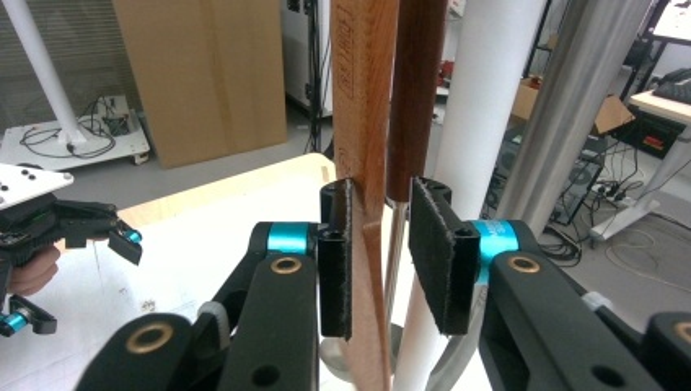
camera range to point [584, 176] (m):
1.53
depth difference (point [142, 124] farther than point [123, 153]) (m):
0.37
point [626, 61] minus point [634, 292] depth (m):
1.03
